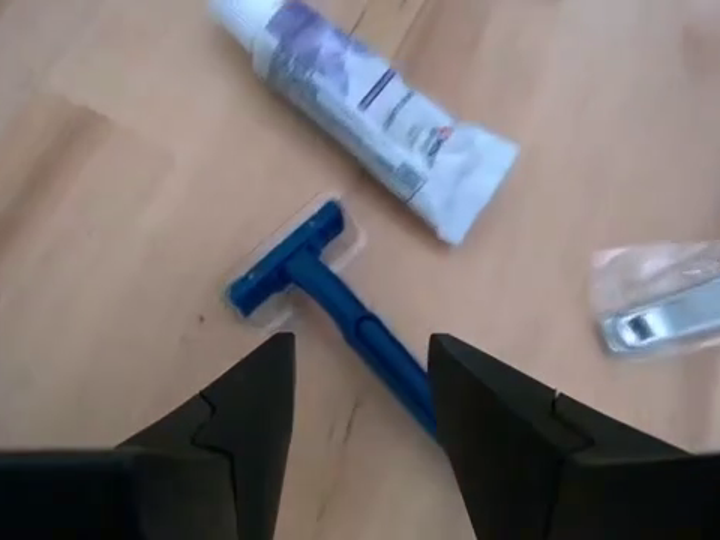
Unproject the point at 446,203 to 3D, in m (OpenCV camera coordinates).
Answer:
(0.025, -0.020, 0.146)

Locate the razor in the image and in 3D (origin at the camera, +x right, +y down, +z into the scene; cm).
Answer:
[339, 294], at (-0.6, 0.7, 12.8)

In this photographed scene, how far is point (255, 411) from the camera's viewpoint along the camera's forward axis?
7.0 centimetres

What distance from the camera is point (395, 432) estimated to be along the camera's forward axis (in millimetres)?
137

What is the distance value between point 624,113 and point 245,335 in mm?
158

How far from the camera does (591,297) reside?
0.538ft

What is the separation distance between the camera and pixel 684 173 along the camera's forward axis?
18.6 cm

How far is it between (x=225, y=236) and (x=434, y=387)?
7.3 centimetres

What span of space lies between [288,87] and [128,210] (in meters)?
0.058

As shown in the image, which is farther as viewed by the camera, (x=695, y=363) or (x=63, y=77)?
(x=695, y=363)

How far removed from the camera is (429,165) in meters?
0.144

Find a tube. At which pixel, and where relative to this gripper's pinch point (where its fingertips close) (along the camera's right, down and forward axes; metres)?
(359, 92), offset (-0.001, -0.070, 0.028)

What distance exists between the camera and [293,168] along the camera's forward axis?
0.147 meters

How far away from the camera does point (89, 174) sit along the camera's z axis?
0.131 m

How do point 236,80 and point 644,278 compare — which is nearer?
point 236,80

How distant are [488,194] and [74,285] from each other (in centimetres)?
12.1

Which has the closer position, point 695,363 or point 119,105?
point 119,105

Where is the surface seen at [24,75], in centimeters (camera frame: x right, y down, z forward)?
(-9.7, -5.6, 13.2)

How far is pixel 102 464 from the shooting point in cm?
3.4
